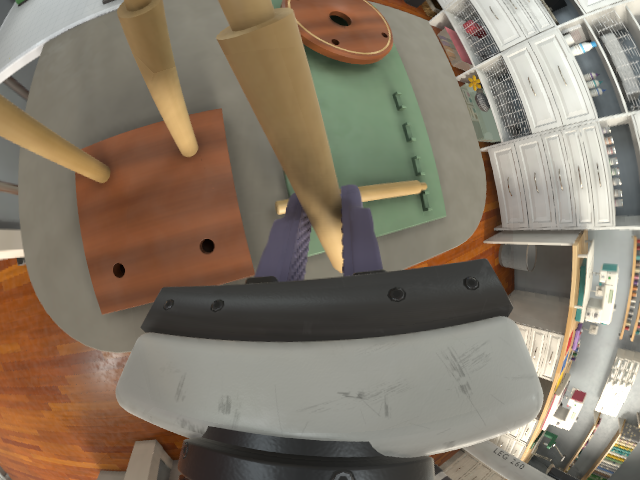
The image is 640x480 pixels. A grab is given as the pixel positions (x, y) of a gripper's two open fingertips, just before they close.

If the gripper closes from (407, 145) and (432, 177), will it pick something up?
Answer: No

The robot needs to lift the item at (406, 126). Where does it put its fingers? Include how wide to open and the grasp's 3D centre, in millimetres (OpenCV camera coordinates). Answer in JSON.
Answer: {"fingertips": [[393, 115], [420, 148]], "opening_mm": 71, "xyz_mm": [144, -177, 361]}

